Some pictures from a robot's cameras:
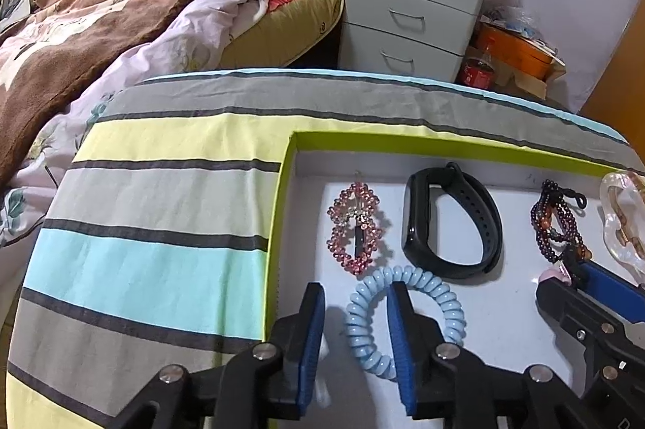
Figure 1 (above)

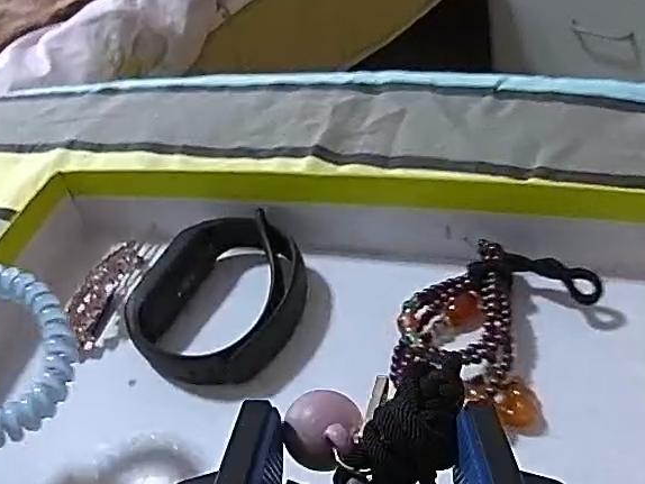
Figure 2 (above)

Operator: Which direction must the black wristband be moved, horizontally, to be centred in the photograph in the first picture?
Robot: left
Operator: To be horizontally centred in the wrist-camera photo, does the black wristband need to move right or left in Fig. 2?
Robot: right
